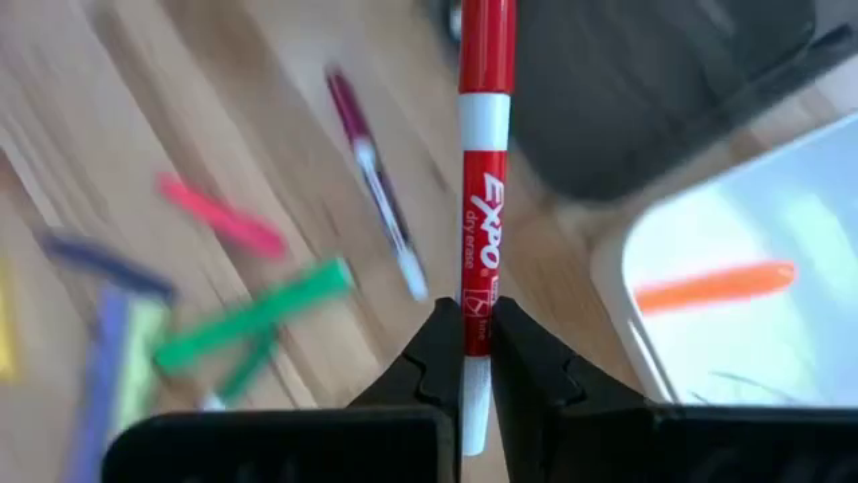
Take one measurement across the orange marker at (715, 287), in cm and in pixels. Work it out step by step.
True span ≈ 1.8 cm
Edges: (712, 268), (718, 303)
Span in the image = √((718 − 712)² + (303 − 268)²) = 36 px
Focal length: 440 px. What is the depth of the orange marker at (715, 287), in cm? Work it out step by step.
Depth = focal length × true span ÷ span in the image = 440 × 1.8 ÷ 36 = 22.0 cm
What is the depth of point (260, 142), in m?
0.255
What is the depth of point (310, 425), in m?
0.035
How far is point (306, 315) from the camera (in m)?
0.250
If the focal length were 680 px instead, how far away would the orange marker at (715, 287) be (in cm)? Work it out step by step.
Depth = focal length × true span ÷ span in the image = 680 × 1.8 ÷ 36 = 34.0 cm
